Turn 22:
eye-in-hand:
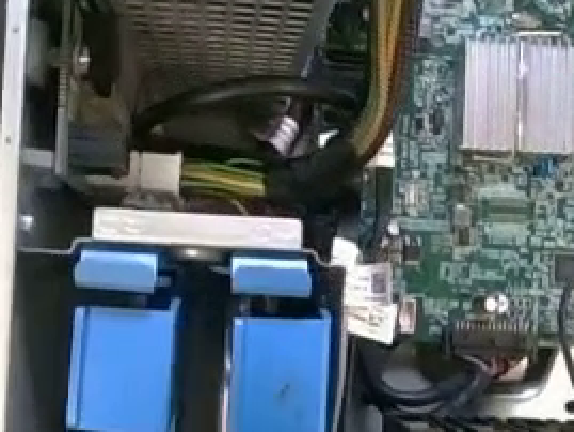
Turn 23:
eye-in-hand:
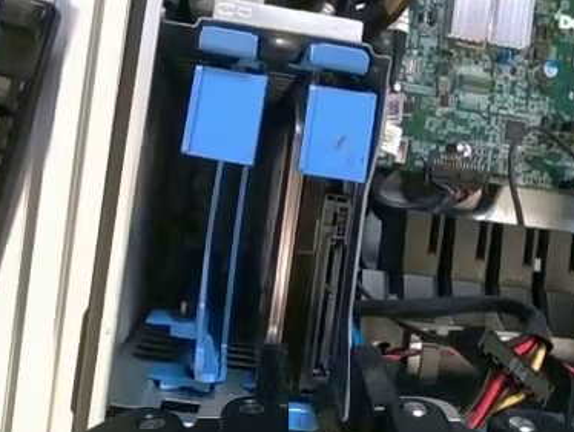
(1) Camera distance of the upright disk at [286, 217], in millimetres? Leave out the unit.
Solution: 186
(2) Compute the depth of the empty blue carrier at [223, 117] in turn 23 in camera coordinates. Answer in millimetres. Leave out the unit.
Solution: 173
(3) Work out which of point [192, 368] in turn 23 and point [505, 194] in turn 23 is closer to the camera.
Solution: point [192, 368] in turn 23
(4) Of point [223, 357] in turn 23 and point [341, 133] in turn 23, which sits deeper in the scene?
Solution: point [223, 357] in turn 23
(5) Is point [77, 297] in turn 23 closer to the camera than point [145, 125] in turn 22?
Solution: No.
